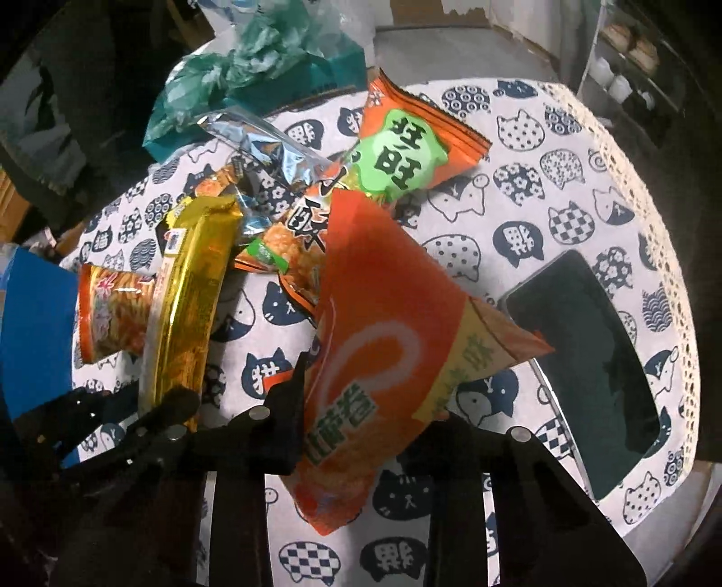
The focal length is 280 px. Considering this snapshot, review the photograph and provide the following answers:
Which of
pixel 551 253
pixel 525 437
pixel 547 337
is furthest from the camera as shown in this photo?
pixel 551 253

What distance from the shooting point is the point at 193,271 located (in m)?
0.140

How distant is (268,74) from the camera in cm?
24.7

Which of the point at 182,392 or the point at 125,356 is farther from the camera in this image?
the point at 125,356

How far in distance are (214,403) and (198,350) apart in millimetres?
45

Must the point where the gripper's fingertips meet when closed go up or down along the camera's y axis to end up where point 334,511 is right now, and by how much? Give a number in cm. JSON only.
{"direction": "down", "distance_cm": 6.3}

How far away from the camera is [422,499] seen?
12.1 centimetres

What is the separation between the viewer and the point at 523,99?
15.9 cm

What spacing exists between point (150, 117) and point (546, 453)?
0.570 meters

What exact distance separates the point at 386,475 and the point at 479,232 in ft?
0.527

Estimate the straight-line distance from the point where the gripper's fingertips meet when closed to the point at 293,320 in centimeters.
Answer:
6.3

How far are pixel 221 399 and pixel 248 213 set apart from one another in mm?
128

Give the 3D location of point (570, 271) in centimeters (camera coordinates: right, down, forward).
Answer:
(14.1, -1.4, 13.6)

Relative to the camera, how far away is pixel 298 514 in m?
0.129

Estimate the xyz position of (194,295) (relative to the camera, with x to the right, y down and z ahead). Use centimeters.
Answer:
(-8.9, 0.2, 14.2)

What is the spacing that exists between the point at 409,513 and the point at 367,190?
0.572 ft

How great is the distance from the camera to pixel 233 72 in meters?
0.242

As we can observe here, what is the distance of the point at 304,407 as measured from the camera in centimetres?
8.6

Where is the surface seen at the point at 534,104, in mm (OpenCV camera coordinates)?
(157, -159, 156)

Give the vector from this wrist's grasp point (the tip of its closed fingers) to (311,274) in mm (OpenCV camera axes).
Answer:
(-20, -45, 10)

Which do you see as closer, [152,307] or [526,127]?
[152,307]

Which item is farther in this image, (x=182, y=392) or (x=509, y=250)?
(x=509, y=250)

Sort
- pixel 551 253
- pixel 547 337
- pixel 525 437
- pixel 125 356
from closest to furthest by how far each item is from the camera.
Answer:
1. pixel 525 437
2. pixel 547 337
3. pixel 551 253
4. pixel 125 356

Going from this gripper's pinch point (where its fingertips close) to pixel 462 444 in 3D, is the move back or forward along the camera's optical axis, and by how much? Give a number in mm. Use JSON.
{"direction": "back", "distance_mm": 64}

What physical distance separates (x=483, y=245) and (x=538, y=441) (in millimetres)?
130

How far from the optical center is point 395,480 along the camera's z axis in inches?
5.13

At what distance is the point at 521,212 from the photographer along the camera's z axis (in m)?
0.162
